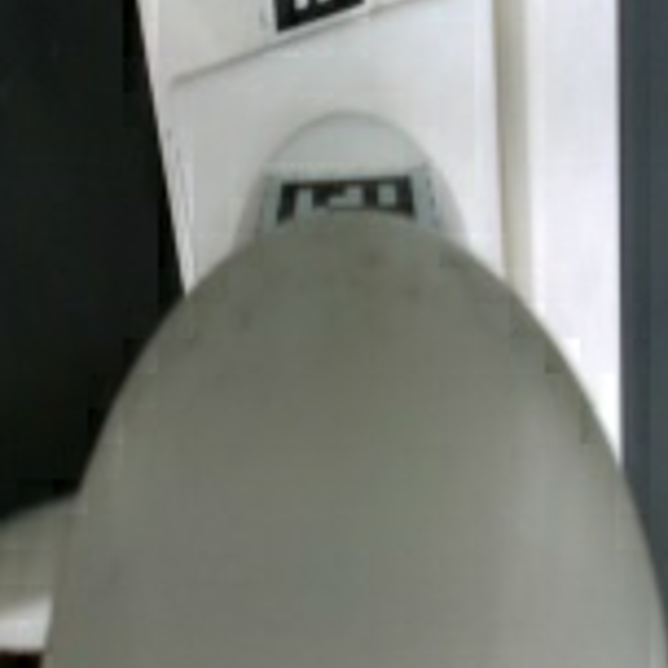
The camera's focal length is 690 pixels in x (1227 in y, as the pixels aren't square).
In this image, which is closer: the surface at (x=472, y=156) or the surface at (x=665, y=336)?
the surface at (x=472, y=156)
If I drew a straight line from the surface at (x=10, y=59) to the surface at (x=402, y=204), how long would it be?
0.112 metres
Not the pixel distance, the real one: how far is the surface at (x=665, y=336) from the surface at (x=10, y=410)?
0.189 metres
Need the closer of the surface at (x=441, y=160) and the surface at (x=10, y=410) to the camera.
the surface at (x=441, y=160)
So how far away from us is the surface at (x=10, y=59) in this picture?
0.175 metres
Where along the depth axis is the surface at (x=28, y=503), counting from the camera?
0.202 metres
